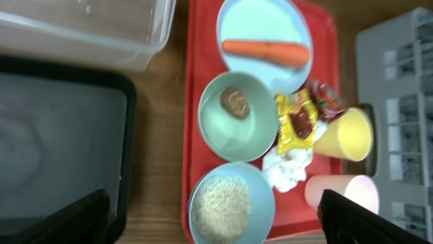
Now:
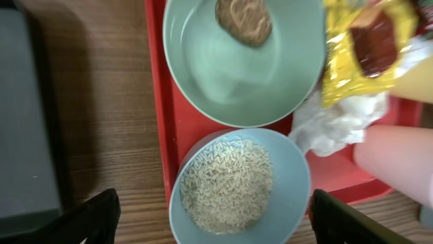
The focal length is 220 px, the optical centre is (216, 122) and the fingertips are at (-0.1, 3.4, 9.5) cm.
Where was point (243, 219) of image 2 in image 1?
[231, 233]
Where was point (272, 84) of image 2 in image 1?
[249, 141]
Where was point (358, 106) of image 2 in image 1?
[298, 155]
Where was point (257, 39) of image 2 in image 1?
[242, 115]
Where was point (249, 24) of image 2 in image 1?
[238, 107]
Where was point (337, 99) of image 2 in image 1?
[286, 149]
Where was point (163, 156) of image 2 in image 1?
[183, 182]
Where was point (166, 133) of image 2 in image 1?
[187, 166]
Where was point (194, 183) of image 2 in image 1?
[200, 203]
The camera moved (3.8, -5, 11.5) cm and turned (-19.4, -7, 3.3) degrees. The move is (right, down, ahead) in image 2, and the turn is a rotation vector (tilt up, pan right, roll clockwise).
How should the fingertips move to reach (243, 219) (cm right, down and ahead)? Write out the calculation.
Same point in image 1: (231, 233)
Lens distortion: small
Corrected for the turn = (231, 233) rotated by (19.4, 7, -3.3) degrees = (260, 150)
Shift in y = 150 - 219 = -69 px
Pixels from centre = 150 - 122 = 28 px
Depth = (focal length × move down - pixels from centre × move ahead) / shift = (220 × (-5) - 28 × 11.5) / (-69) = (-1100 - 322) / (-69) = -1422 / (-69) = 20.6 cm
Right of the camera = (x - centre x) × depth / focal length = (243 - 216) × 20.6 / 220 = 2.5 cm
Down from the camera = (y - centre y) × depth / focal length = (219 - 122) × 20.6 / 220 = 9.1 cm
Offset = (right, down, depth) - fingertips = (2.5, 9.1, 20.6) - (-0.1, 3.4, 9.5) = (2.6, 5.7, 11.1) cm
Is that point where the fingertips would close? no
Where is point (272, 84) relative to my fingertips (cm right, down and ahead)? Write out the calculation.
Same point in image 1: (249, 141)
Lens distortion: small
Corrected for the turn = (249, 141) rotated by (19.4, 7, -3.3) degrees = (278, 62)
Shift in y = 62 - 84 = -22 px
Pixels from centre = 62 - 122 = -60 px
Depth = (focal length × move down - pixels from centre × move ahead) / shift = (220 × (-5) - (-60) × 11.5) / (-22) = (-1100 - (-690)) / (-22) = -410 / (-22) = 18.6 cm
Right of the camera = (x - centre x) × depth / focal length = (272 - 216) × 18.6 / 220 = 4.7 cm
Down from the camera = (y - centre y) × depth / focal length = (84 - 122) × 18.6 / 220 = -3.2 cm
Offset = (right, down, depth) - fingertips = (4.7, -3.2, 18.6) - (-0.1, 3.4, 9.5) = (4.8, -6.6, 9.1) cm
Is that point where the fingertips would close? no
